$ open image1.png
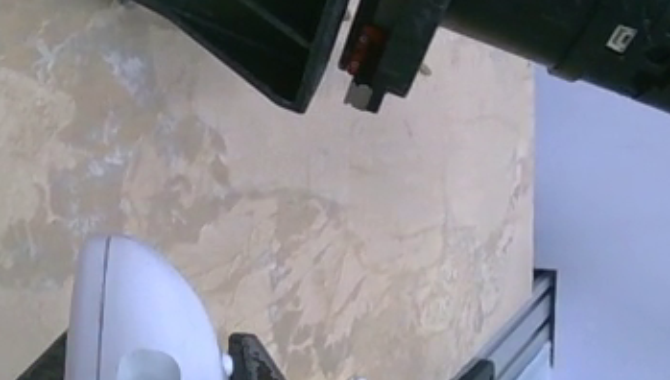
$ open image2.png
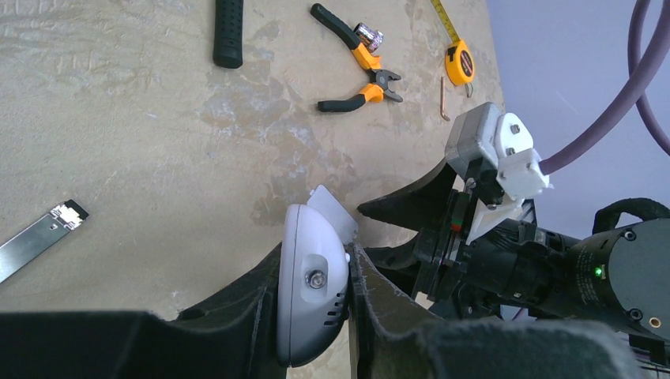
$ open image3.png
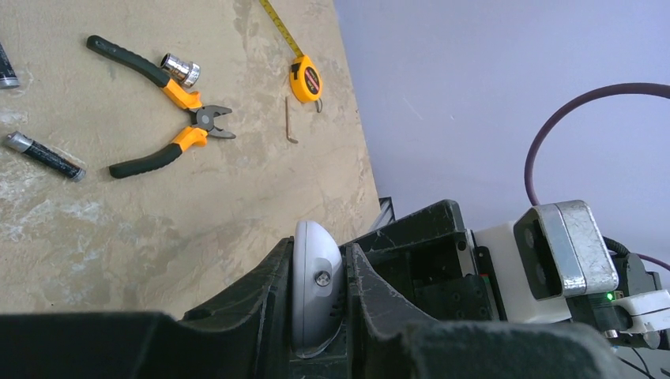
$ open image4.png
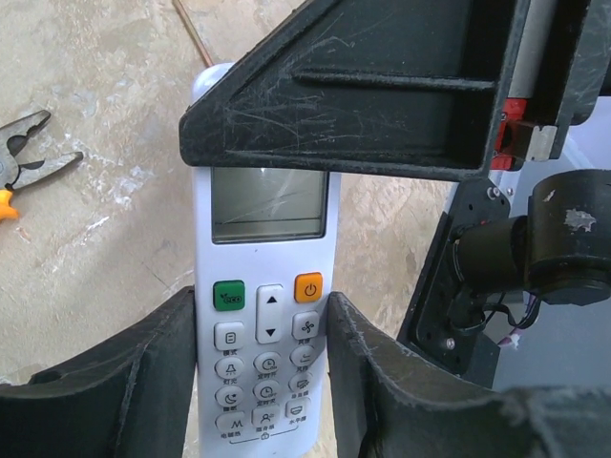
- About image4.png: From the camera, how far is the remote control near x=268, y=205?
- about 12.6 centimetres
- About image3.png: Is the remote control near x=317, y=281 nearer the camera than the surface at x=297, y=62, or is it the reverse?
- the remote control near x=317, y=281
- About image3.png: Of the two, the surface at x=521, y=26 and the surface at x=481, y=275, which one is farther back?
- the surface at x=521, y=26
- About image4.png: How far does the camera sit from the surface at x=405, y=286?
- about 34.6 centimetres
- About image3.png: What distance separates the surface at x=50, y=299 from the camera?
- about 21.2 centimetres
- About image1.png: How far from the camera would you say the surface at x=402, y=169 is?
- about 51.2 centimetres
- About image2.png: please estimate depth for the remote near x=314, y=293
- about 9.8 centimetres
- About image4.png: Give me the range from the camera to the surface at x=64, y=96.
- about 22.6 centimetres
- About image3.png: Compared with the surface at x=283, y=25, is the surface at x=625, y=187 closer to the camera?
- no
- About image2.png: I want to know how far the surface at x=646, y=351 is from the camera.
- about 21.6 centimetres
